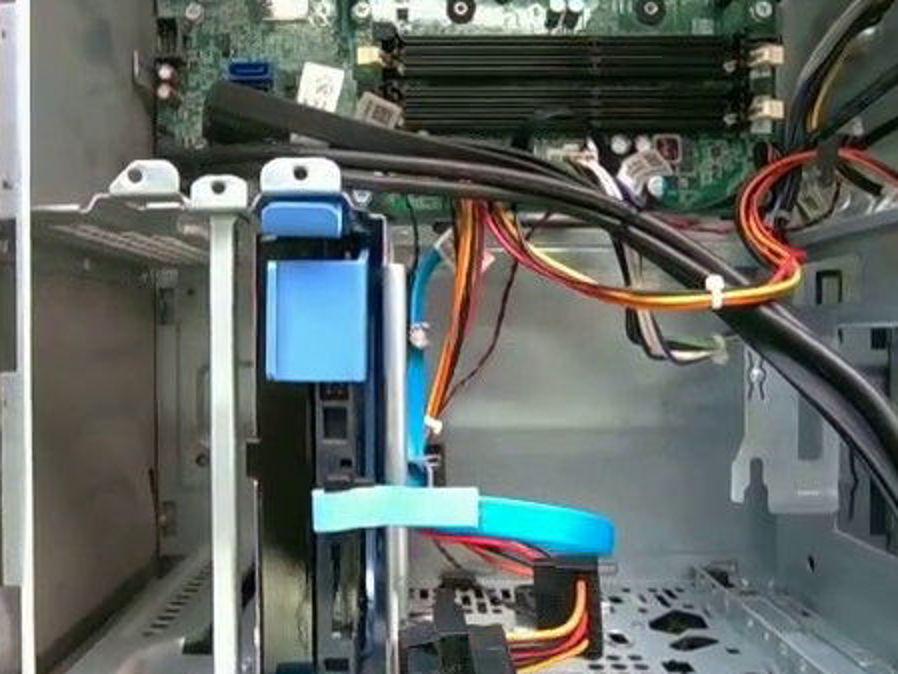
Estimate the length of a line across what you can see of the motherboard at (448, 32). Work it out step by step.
Actual span ≈ 24.1 cm
Opposite edges: (159, 32), (775, 32)
Span in pixels = 775 - 159 = 616 px
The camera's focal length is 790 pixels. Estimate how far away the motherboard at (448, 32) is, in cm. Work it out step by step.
Distance from the camera = focal length × actual span / span in pixels = 790 × 24.1 / 616 = 30.9 cm
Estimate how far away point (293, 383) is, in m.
0.18
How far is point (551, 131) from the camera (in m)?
0.30
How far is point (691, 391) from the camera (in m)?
0.33
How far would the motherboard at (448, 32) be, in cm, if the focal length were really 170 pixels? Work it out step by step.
Distance from the camera = focal length × actual span / span in pixels = 170 × 24.1 / 616 = 6.7 cm
